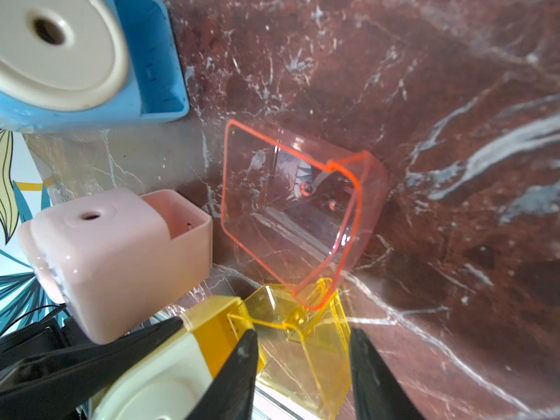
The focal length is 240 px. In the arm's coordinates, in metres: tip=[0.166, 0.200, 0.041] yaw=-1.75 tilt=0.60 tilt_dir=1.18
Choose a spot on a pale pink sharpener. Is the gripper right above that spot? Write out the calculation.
Pale pink sharpener: at (117, 250)
Spot straight below the gripper: (341, 291)
Offset right in the picture ≈ -0.094 m
Offset up in the picture ≈ 0.021 m
Picture right, in the arm's axes = (cos(yaw), sin(yaw)) = (cos(-1.75), sin(-1.75)) = (-0.178, -0.984)
Picture up, in the arm's axes = (-sin(yaw), cos(yaw)) = (0.984, -0.178)
Move = offset right × picture right + offset up × picture up = -0.094 × (-0.178, -0.984) + 0.021 × (0.984, -0.178) = (0.037, 0.089) m
New position = tip + move = (0.166, 0.200) + (0.037, 0.089) = (0.203, 0.289) m
Distance to move = √(0.037² + 0.089²) = 0.096 m
Lined up (within 0.02 m)? 0.096 ≥ 0.02, so no
